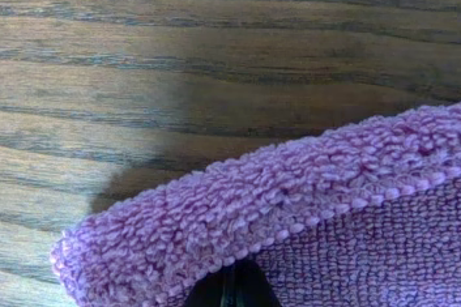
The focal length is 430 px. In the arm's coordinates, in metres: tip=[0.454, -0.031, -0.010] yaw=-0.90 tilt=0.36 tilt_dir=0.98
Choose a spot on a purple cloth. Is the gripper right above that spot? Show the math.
Purple cloth: at (438, 224)
Spot straight below the gripper: (228, 277)
Gap right in the image ≈ 0.044 m
Gap up in the image ≈ 0.016 m
Image right, in the arm's axes = (cos(yaw), sin(yaw)) = (cos(-0.90), sin(-0.90)) = (0.622, -0.783)
Image up, in the arm's axes = (-sin(yaw), cos(yaw)) = (0.783, 0.622)
Move = gap right × image right + gap up × image up = 0.044 × (0.622, -0.783) + 0.016 × (0.783, 0.622) = (0.040, -0.024) m
Target = tip + move = (0.454, -0.031) + (0.040, -0.024) = (0.494, -0.055) m
Distance to move = √(0.040² + (-0.024)²) = 0.047 m
Lined up (within 0.02 m)? 0.047 ≥ 0.02, so no
